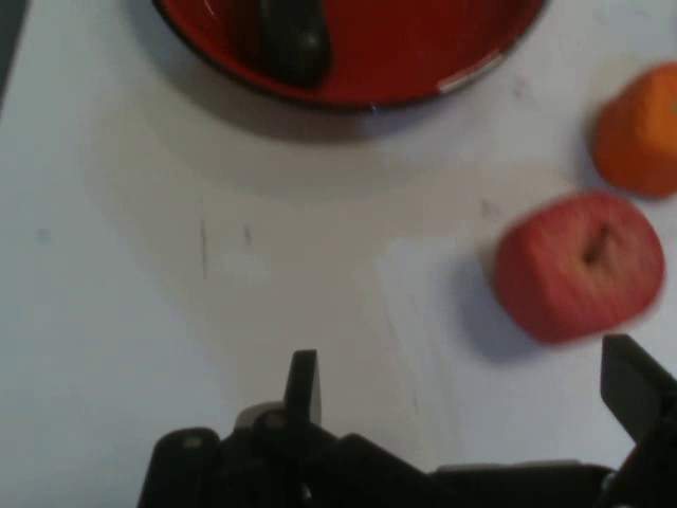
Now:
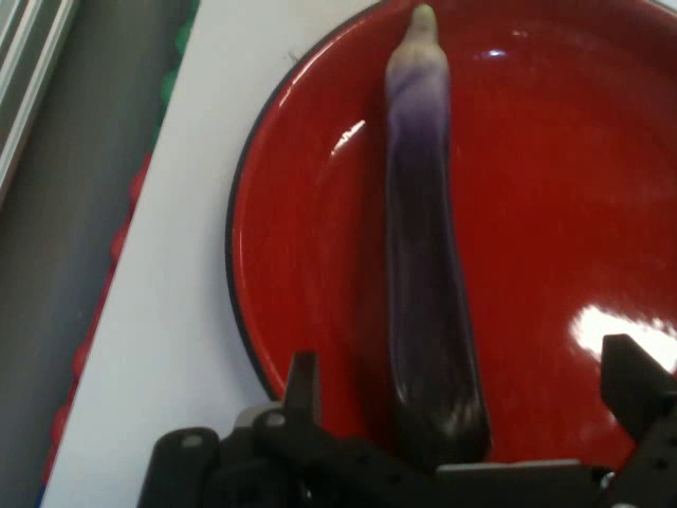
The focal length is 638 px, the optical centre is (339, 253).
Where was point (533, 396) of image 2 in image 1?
[367, 47]
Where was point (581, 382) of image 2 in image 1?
[401, 37]
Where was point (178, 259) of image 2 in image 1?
out of view
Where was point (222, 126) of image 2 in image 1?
out of view
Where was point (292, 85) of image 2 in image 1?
out of view
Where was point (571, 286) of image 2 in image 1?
out of view
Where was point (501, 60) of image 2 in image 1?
out of view
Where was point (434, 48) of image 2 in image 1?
out of view
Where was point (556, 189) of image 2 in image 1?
out of view
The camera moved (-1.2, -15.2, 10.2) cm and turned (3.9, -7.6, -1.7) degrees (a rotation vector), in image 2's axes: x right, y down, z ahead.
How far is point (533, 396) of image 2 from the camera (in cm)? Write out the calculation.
Same point in image 1: (367, 47)
Lens distortion: small
Corrected for the turn = (367, 47) rotated by (-3.9, 7.6, 1.7) degrees = (457, 93)
Shift in y = 93 - 396 = -303 px
Pixels from centre = 93 - 253 = -160 px
Depth = (focal length * move down - pixels from centre * move ahead) / shift = (638 * (-15.2) - (-160) * 10.2) / (-303) = (-9697.6 - (-1632)) / (-303) = -8065.6 / (-303) = 26.6 cm
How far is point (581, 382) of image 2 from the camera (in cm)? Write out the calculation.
Same point in image 1: (401, 37)
Lens distortion: small
Corrected for the turn = (401, 37) rotated by (-3.9, 7.6, 1.7) degrees = (492, 83)
Shift in y = 83 - 382 = -299 px
Pixels from centre = 83 - 253 = -170 px
Depth = (focal length * move down - pixels from centre * move ahead) / shift = (638 * (-15.2) - (-170) * 10.2) / (-299) = (-9697.6 - (-1734)) / (-299) = -7963.6 / (-299) = 26.6 cm
